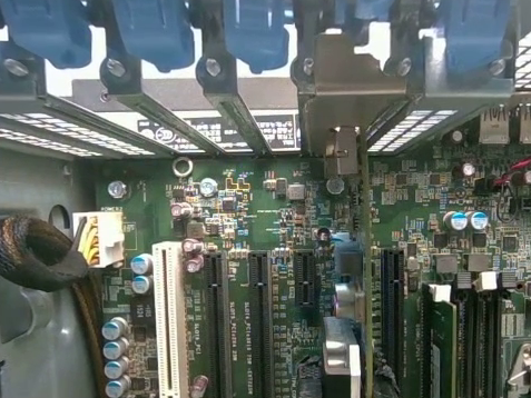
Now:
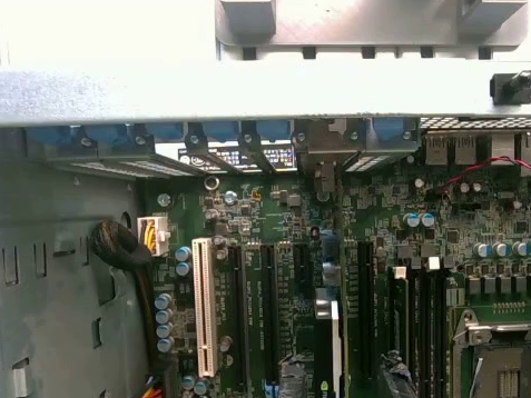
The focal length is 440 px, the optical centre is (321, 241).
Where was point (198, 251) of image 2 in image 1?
[162, 261]
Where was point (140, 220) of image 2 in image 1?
[78, 217]
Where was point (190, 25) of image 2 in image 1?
out of view
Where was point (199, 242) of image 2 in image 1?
[163, 248]
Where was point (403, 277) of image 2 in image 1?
[446, 299]
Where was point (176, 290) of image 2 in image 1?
[132, 313]
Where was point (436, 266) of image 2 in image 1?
[492, 284]
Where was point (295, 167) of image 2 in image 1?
[298, 146]
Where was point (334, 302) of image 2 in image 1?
[354, 347]
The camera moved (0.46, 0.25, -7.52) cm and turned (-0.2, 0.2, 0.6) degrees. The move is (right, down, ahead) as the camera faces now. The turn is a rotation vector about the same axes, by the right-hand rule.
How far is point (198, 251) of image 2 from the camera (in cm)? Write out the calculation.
In image 1: (162, 261)
Lens distortion: small
Corrected for the turn = (162, 261) rotated by (0.2, -0.2, -0.6) degrees = (160, 261)
Shift in x = 160 - 198 = -38 px
Pixels from centre = 160 - 321 = -161 px
Depth = (focal length * move right - pixels from centre * move ahead) / shift = (440 * 0.46 - (-161) * (-7.52)) / (-38) = (202.4 - 1210.72) / (-38) = -1008.32 / (-38) = 26.5 cm
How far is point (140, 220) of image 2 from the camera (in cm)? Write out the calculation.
In image 1: (78, 217)
Lens distortion: small
Corrected for the turn = (78, 217) rotated by (0.2, -0.2, -0.6) degrees = (76, 218)
Shift in x = 76 - 140 = -64 px
Pixels from centre = 76 - 321 = -245 px
Depth = (focal length * move right - pixels from centre * move ahead) / shift = (440 * 0.46 - (-245) * (-7.52)) / (-64) = (202.4 - 1842.4) / (-64) = -1640 / (-64) = 25.6 cm
